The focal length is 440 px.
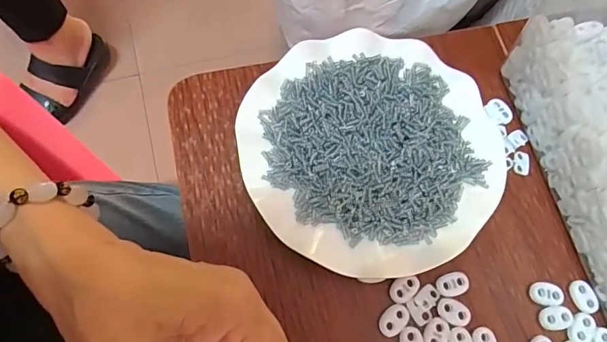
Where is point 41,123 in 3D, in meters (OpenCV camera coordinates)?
(-0.263, -0.048, 0.441)

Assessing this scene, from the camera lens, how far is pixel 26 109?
427 mm

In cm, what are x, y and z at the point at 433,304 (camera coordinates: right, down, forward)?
(8.9, 9.1, 29.9)

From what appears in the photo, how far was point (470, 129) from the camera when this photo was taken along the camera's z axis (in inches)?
13.07

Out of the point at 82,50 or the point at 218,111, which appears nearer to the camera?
the point at 218,111

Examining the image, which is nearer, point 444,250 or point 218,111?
point 444,250

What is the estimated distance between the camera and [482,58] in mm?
375

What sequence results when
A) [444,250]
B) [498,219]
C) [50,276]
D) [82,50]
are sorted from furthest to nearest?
[82,50], [498,219], [444,250], [50,276]

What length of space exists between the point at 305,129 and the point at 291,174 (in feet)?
0.12

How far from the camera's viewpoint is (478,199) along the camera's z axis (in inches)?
12.13

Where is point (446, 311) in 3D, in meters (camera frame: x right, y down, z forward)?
(0.097, 0.095, 0.297)

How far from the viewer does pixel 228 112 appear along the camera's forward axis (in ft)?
1.13

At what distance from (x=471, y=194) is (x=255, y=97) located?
0.17 meters

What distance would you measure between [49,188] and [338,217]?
175 mm

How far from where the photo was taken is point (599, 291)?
0.31 meters

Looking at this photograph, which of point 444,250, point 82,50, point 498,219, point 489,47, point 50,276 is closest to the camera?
point 50,276

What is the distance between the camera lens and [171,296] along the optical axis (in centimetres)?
19.4

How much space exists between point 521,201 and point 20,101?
45.6 cm

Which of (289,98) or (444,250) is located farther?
(289,98)

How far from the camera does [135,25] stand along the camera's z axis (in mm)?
1128

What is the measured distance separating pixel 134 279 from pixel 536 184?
0.980 feet

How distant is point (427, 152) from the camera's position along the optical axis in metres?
0.32

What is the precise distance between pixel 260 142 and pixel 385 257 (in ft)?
0.39
